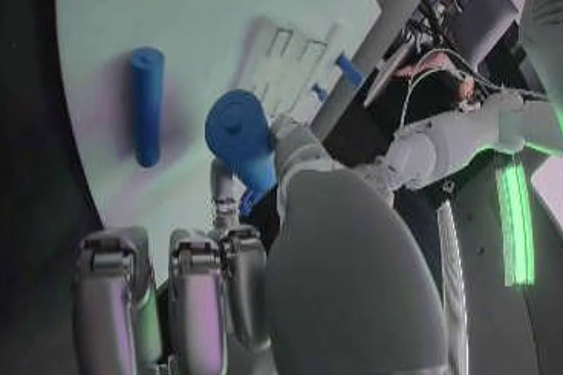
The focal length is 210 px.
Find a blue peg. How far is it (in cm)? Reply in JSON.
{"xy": [146, 104], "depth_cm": 7.2}
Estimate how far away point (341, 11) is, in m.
0.173
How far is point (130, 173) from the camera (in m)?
0.110
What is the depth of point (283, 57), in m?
0.137
